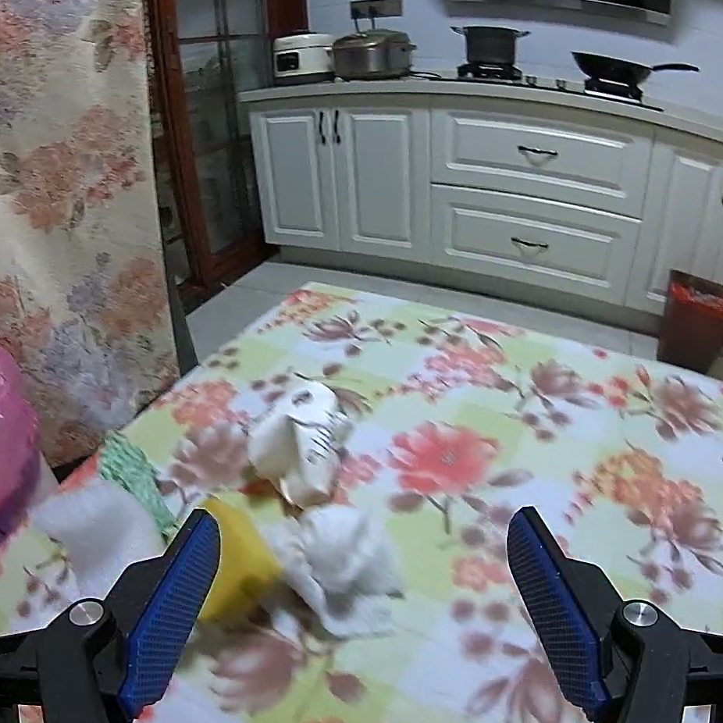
the crushed white paper cup at pixel column 299, row 439 breadth ... 2.4 inches
measured depth of the yellow sponge at pixel column 236, row 568 ... 8.6 inches
nearest to cam (the crushed white paper cup at pixel column 299, row 439|the crumpled white tissue at pixel column 350, row 557) ... the crumpled white tissue
